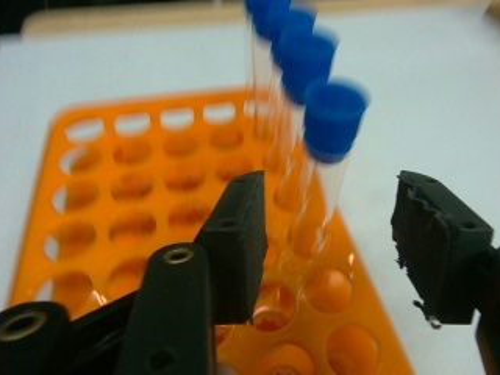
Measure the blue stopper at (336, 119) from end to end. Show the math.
Actual size ≈ 2.1 cm
Edges: (336, 83), (336, 161)
Size in pixels = 161 - 83 = 78 px
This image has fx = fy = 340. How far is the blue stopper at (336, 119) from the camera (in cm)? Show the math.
Depth = focal length * actual size / size in pixels = 340 * 2.1 / 78 = 9.2 cm
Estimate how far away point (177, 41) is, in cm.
32.5
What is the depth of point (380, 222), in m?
0.21
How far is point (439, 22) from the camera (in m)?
0.40
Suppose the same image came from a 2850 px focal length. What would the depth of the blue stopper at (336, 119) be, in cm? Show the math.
Depth = focal length * actual size / size in pixels = 2850 * 2.1 / 78 = 76.7 cm
